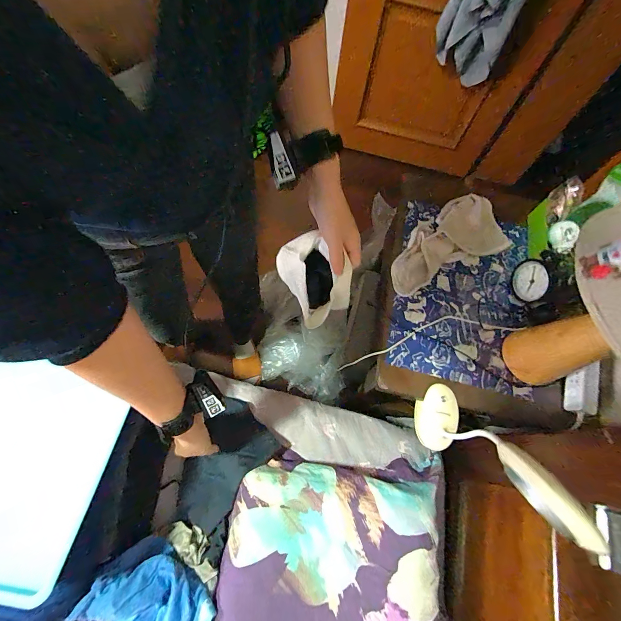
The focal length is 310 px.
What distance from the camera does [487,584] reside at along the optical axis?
20.35 inches

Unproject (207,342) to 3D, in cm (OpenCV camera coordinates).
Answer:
(-38.5, 11.8, 116.2)

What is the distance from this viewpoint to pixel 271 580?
0.484 m

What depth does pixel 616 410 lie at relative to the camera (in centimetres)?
61.5

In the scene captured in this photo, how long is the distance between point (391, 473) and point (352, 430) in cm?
11.0

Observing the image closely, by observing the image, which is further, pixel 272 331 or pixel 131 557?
pixel 272 331

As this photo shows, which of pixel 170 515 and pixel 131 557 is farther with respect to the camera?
pixel 170 515

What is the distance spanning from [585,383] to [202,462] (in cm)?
75.6

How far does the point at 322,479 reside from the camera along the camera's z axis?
0.553 m

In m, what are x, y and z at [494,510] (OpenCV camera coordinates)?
(0.317, 0.344, 0.536)

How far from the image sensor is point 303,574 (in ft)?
1.620

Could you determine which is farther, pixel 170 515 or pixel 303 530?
pixel 170 515

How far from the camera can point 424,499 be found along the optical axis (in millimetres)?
529

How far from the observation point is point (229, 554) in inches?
19.87

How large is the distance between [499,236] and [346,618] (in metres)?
0.807

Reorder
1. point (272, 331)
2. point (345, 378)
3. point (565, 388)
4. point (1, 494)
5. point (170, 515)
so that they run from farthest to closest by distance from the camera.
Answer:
point (272, 331)
point (345, 378)
point (565, 388)
point (170, 515)
point (1, 494)

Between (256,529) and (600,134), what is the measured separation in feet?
3.767

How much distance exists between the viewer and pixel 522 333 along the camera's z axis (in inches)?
25.20

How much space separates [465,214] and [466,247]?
89 millimetres

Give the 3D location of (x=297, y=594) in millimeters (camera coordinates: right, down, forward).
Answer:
(-20, 443, 486)

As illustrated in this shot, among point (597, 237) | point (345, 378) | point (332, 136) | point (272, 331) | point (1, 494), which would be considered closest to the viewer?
point (332, 136)

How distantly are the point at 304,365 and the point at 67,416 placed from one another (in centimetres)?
74.6

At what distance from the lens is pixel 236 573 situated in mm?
491
